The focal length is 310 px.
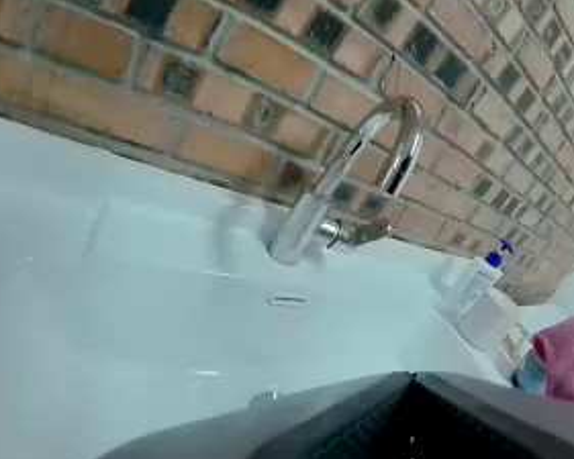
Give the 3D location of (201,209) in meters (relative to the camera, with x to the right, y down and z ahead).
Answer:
(-0.107, -0.025, 0.401)

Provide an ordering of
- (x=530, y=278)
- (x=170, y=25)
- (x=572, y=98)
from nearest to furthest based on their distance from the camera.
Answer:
(x=170, y=25)
(x=572, y=98)
(x=530, y=278)

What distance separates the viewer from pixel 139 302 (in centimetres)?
32.5

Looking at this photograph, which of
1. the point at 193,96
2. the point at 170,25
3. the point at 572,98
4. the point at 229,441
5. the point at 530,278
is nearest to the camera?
the point at 229,441

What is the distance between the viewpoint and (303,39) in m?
0.33

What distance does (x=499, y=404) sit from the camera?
0.06 meters

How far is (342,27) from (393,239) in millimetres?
362

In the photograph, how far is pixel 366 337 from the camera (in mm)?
423

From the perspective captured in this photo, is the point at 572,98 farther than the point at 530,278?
No

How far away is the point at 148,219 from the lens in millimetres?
365

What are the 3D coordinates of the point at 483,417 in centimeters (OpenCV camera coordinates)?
(4.4, 4.8, 5.9)

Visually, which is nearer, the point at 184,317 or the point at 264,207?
the point at 184,317

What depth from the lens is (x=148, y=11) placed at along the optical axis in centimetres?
28.6

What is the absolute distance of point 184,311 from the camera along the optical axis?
34.3cm

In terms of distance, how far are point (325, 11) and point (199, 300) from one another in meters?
0.36

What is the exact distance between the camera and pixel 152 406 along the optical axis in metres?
0.29

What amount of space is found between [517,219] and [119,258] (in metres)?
0.80

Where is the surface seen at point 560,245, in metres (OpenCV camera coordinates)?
(0.942, 0.073, 0.797)

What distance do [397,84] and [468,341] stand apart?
0.44 metres

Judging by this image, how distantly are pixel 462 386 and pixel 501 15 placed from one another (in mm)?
520

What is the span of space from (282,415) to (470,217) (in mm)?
641

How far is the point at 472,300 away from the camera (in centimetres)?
45.2

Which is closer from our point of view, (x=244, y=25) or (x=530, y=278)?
(x=244, y=25)
